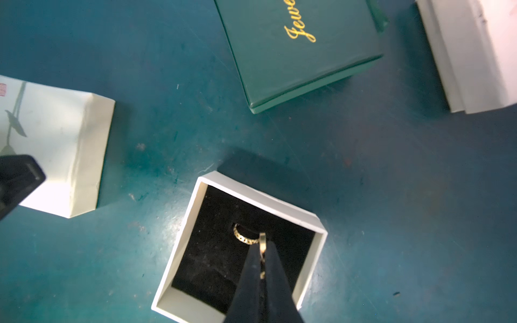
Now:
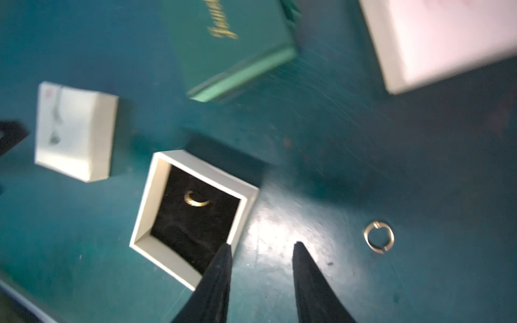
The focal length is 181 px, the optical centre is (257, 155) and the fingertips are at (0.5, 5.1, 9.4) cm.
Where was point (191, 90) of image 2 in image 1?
[256, 99]
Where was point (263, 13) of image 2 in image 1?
[351, 19]
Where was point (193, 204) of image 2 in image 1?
[245, 242]
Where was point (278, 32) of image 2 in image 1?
[368, 42]
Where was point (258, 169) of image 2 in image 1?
[313, 192]
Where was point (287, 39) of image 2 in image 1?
[378, 50]
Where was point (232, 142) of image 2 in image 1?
[282, 161]
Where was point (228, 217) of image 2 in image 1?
[293, 255]
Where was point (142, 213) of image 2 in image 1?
[172, 261]
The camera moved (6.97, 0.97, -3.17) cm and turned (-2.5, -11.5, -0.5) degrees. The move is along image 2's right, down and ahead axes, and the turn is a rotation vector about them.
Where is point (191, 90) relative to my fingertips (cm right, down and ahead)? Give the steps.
Same point in image 1: (256, 99)
Lens distortion: small
Without the rotation = (256, 99) rotated by (2.5, 11.5, 0.5) degrees = (294, 89)
Shift in x = 294 - 191 = 103 px
Pixels from centre = 294 - 257 = 37 px
Depth = (focal length * move right - pixels from centre * move ahead) / shift = (181 * 6.97 - 37 * (-3.17)) / 103 = (1261.57 - (-117.29)) / 103 = 1378.86 / 103 = 13.4 cm
Right of the camera ~ -4.9 cm
Down from the camera ~ -4.5 cm
From the fingertips = (right, down, depth) - fingertips = (-4.9, -4.5, 13.4) - (0.5, 5.1, 9.4) = (-5.4, -9.6, 4.0) cm
Between the fingers? no
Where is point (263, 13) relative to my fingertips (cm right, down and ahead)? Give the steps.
Same point in image 1: (351, 19)
Lens distortion: small
Without the rotation = (351, 19) rotated by (2.5, 11.5, 0.5) degrees = (410, -14)
Shift in x = 410 - 263 = 147 px
Pixels from centre = 410 - 257 = 153 px
Depth = (focal length * move right - pixels from centre * move ahead) / shift = (181 * 6.97 - 153 * (-3.17)) / 147 = (1261.57 - (-485.01)) / 147 = 1746.58 / 147 = 11.9 cm
Right of the camera ~ 0.3 cm
Down from the camera ~ -8.8 cm
From the fingertips = (right, down, depth) - fingertips = (0.3, -8.8, 11.9) - (0.5, 5.1, 9.4) = (-0.2, -13.9, 2.5) cm
Between the fingers? no
